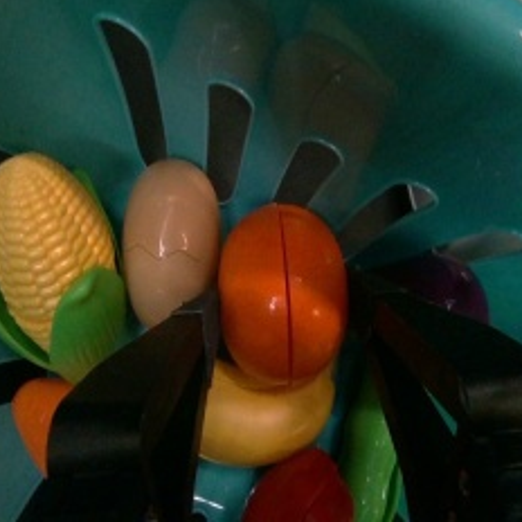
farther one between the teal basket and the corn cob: the corn cob
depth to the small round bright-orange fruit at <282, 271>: 12.7 cm
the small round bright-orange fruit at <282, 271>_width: 4.7 cm
